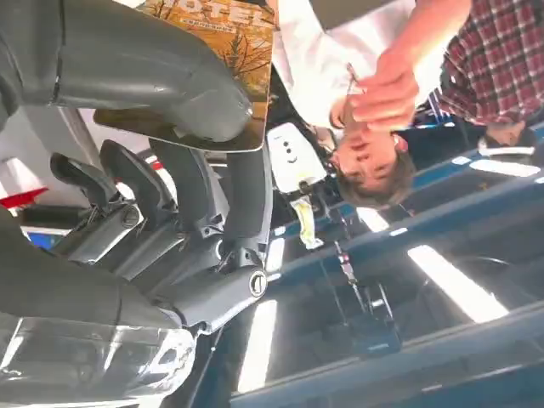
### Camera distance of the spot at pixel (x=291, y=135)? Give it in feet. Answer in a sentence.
Looking through the camera, the spot at pixel (x=291, y=135) is about 6.7 ft away.

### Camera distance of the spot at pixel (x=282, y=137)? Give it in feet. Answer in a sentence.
Looking through the camera, the spot at pixel (x=282, y=137) is about 6.7 ft away.

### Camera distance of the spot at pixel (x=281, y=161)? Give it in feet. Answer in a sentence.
Looking through the camera, the spot at pixel (x=281, y=161) is about 6.9 ft away.

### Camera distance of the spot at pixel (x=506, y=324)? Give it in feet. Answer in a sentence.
Looking through the camera, the spot at pixel (x=506, y=324) is about 7.5 ft away.

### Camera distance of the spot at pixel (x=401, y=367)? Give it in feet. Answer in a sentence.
Looking through the camera, the spot at pixel (x=401, y=367) is about 8.0 ft away.

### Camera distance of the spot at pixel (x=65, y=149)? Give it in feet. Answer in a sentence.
Looking through the camera, the spot at pixel (x=65, y=149) is about 4.3 ft away.

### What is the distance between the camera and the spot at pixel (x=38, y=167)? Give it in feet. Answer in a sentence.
Looking through the camera, the spot at pixel (x=38, y=167) is about 4.1 ft away.

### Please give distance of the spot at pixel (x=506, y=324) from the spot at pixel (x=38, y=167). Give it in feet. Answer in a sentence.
The direct distance between the spot at pixel (x=506, y=324) and the spot at pixel (x=38, y=167) works out to 8.5 ft.

